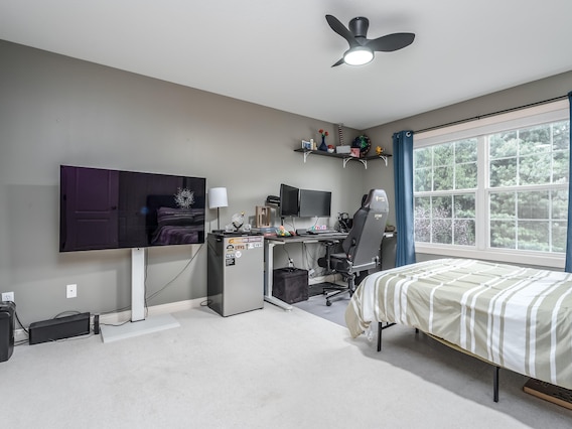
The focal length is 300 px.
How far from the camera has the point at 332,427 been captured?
152 centimetres

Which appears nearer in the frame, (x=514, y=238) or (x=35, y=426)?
(x=35, y=426)

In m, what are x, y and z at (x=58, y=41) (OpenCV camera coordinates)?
(-1.85, -1.41, 2.56)

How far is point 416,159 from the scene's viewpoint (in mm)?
4359

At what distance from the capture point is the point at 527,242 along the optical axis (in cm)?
324

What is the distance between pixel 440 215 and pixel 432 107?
56.8 inches

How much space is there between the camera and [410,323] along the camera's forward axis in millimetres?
2047

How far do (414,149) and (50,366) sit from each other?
4.56m

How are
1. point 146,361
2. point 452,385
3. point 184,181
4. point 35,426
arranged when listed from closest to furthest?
point 35,426, point 452,385, point 146,361, point 184,181

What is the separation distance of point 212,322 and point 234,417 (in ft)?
4.75

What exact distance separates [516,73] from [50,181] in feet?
14.7

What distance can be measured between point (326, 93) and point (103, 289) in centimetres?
312

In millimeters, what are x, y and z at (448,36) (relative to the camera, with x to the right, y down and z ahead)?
(1288, -1406, 2347)

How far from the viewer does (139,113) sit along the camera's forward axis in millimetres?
3127

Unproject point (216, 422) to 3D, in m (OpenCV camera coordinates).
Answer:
(-0.36, 1.07, 1.58)

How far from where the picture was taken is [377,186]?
15.9 feet

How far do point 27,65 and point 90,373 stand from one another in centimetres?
252

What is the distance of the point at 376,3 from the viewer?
6.56 feet

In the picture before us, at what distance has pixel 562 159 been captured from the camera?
9.81 feet

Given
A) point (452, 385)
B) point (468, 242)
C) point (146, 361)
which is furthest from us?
point (468, 242)

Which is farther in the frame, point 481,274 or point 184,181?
point 184,181

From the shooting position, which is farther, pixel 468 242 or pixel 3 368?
pixel 468 242

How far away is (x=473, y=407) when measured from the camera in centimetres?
165
